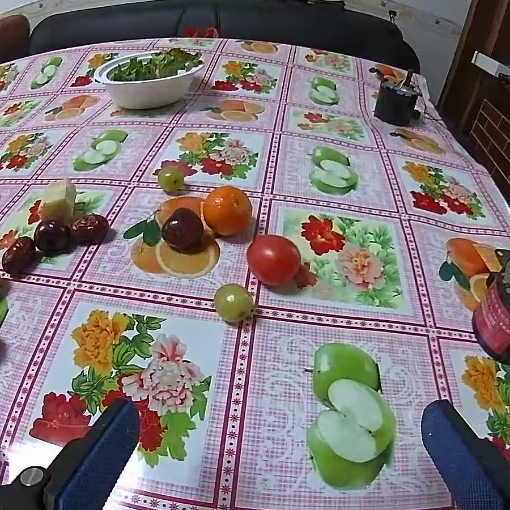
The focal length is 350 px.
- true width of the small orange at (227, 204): 3.4 cm
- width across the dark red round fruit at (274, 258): 3.4 cm
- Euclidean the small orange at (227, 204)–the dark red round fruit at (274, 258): 5.5 cm
